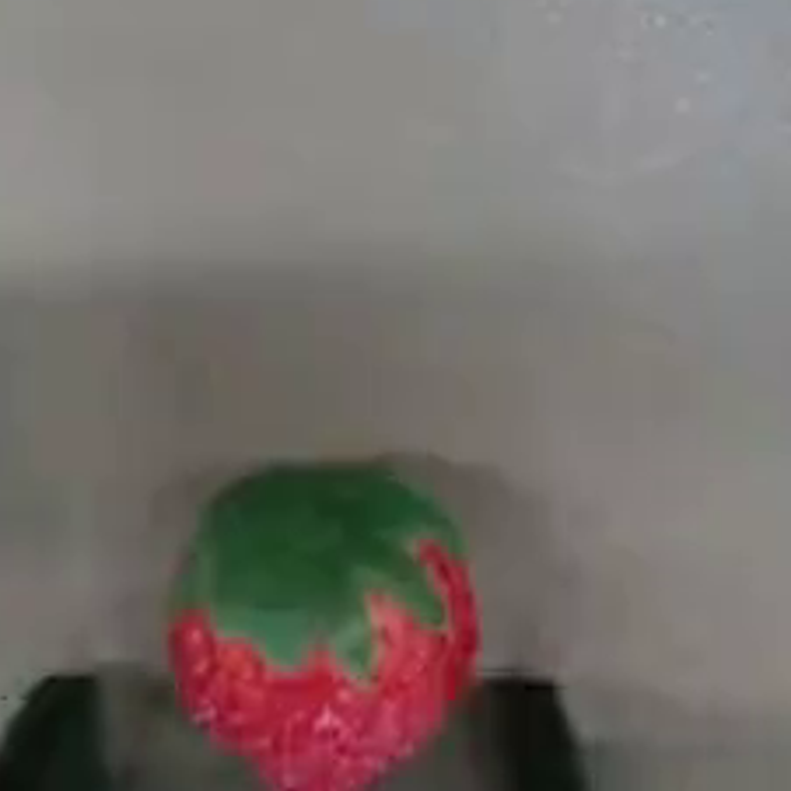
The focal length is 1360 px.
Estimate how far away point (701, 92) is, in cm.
15.1
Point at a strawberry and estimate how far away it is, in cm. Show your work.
Pixel: (323, 638)
Endpoints: (205, 734), (438, 501)
Span in the image = sqrt((438 - 205)**2 + (734 - 501)**2) = 330 px
Real span ~ 3.4 cm
Depth = focal length * real span / span in the image = 1360 * 3.4 / 330 = 14.0 cm
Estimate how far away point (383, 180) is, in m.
0.153
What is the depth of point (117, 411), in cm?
15.5
